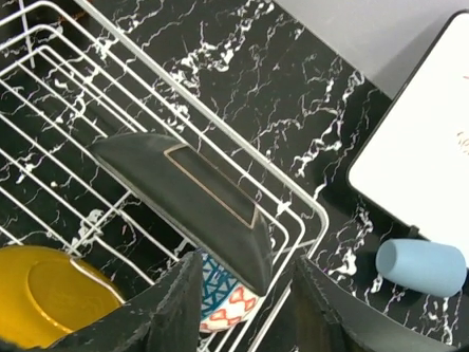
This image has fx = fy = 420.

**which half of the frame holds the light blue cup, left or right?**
right

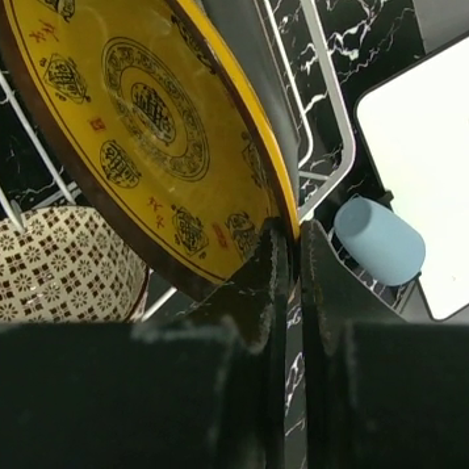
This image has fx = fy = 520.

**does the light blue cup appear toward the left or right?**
right

